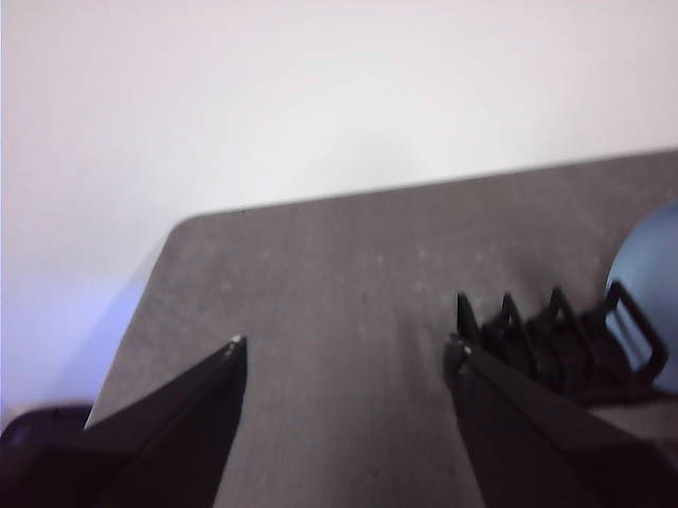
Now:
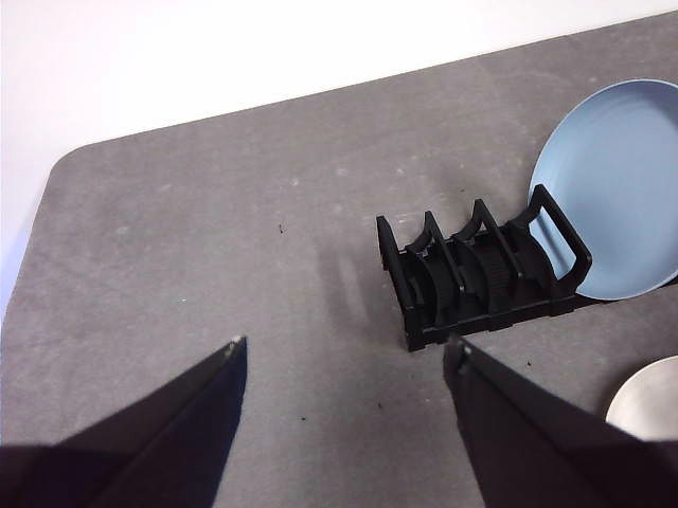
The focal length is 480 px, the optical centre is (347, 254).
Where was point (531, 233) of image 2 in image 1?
[607, 326]
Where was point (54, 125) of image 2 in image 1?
[181, 195]
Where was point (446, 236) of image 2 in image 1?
[523, 320]
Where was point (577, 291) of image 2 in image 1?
[654, 385]
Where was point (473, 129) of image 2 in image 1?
[550, 228]
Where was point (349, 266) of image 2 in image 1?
[426, 338]
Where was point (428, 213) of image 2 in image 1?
[507, 295]
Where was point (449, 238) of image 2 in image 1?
[525, 322]
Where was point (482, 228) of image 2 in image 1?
[559, 314]
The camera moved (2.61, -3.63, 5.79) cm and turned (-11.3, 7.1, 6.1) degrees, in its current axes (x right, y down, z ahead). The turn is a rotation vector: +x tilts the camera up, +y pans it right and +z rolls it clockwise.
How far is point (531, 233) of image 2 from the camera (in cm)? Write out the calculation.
Match in image 1: (607, 326)
Lens distortion: small
With the camera's turn undone = (607, 326) rotated by (11.3, -7.1, -6.1) degrees = (534, 206)
Disparity in y = 206 - 233 = -27 px
Pixels from centre = 206 - 254 = -48 px
Depth = (focal length * move down - pixels from centre * move ahead) / disparity = (480 * (-3.63) - (-48) * 5.79) / (-27) = (-1742.4 - (-277.92)) / (-27) = -1464.48 / (-27) = 54.2 cm
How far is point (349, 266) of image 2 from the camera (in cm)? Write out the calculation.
Match in image 1: (426, 338)
Lens distortion: small
With the camera's turn undone = (426, 338) rotated by (11.3, -7.1, -6.1) degrees = (368, 237)
Disparity in y = 237 - 266 = -29 px
Pixels from centre = 237 - 254 = -17 px
Depth = (focal length * move down - pixels from centre * move ahead) / disparity = (480 * (-3.63) - (-17) * 5.79) / (-29) = (-1742.4 - (-98.43)) / (-29) = -1643.97 / (-29) = 56.7 cm
